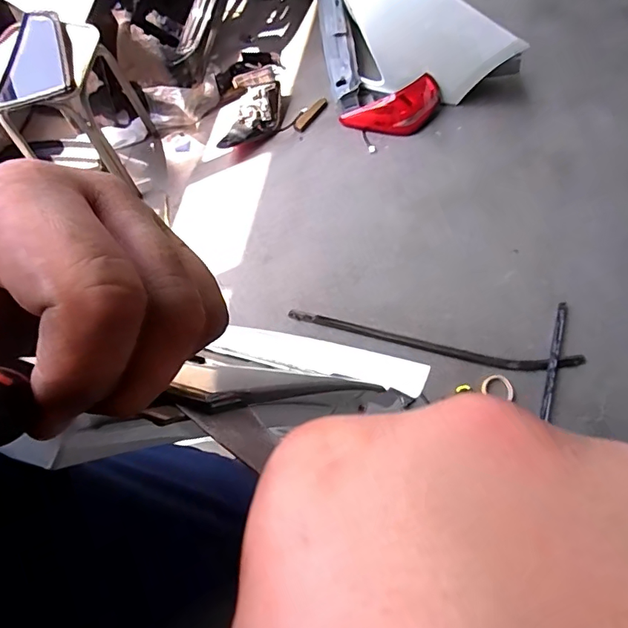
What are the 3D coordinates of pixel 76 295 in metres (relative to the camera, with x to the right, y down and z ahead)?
(-0.054, -0.004, 0.105)

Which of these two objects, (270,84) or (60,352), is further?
(270,84)

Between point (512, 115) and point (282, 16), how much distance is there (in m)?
1.11

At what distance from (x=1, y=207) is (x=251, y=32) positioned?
2.24 m

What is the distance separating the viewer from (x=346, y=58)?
1752 millimetres

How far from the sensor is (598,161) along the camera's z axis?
1767mm

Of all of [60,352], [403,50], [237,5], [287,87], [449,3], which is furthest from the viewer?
[237,5]

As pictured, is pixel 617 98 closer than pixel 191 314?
No

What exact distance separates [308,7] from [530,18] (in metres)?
0.95

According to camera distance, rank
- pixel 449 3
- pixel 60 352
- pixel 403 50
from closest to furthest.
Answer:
pixel 60 352, pixel 449 3, pixel 403 50

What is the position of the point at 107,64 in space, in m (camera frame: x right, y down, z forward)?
(-0.722, -0.870, 1.617)

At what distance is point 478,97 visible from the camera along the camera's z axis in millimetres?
1723

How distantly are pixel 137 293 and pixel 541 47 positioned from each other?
2165 millimetres

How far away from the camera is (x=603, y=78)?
173.5 centimetres

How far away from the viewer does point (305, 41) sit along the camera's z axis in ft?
6.51

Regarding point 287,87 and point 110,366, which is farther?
point 287,87

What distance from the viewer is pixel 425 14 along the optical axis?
157.0 cm

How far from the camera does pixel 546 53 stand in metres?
1.79

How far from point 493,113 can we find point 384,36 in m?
0.50

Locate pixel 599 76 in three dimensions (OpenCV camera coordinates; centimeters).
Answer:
(107.3, -89.1, 174.0)

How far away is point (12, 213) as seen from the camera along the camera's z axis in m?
0.11

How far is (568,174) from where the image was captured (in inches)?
72.02

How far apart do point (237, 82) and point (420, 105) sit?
0.71 meters
